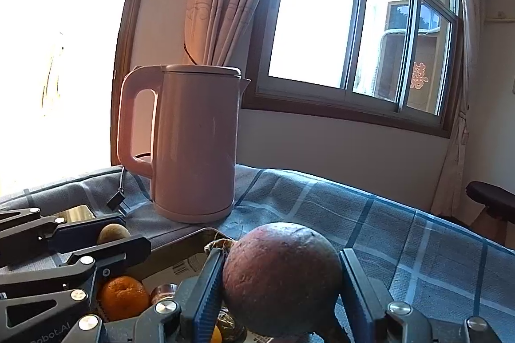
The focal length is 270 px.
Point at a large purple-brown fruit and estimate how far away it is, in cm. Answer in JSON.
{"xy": [283, 271], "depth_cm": 8.7}
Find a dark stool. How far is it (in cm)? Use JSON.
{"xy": [505, 207], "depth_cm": 140.5}
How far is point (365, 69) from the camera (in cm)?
149.2
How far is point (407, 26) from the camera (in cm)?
150.8
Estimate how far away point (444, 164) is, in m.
2.051
